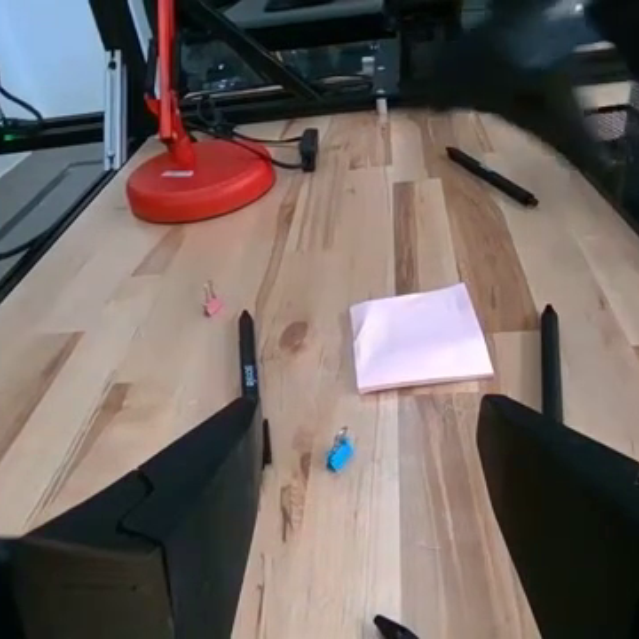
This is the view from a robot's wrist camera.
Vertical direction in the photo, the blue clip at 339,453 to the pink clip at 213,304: up.
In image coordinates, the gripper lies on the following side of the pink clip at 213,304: right.
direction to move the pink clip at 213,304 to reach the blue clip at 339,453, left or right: right
